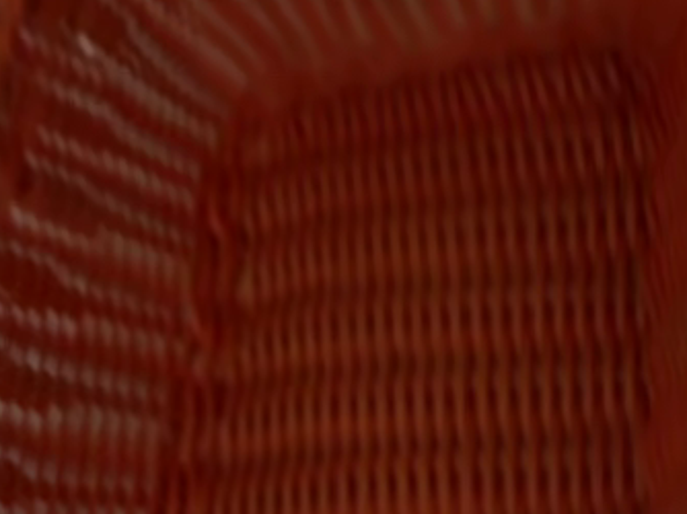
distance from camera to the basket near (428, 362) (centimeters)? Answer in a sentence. Along the camera's viewing axis, the basket near (428, 362) is 33 centimeters out.
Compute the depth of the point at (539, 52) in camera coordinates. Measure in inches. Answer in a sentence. The depth of the point at (539, 52) is 14 inches.
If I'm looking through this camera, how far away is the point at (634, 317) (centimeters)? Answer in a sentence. The camera sees the point at (634, 317) at a depth of 31 centimeters.
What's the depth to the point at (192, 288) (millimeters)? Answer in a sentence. From the viewpoint of this photo, the point at (192, 288) is 359 millimeters away.
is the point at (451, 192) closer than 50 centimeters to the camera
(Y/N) Y.
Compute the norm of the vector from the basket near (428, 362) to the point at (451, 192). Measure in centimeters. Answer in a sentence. The vector from the basket near (428, 362) to the point at (451, 192) has a length of 5 centimeters.
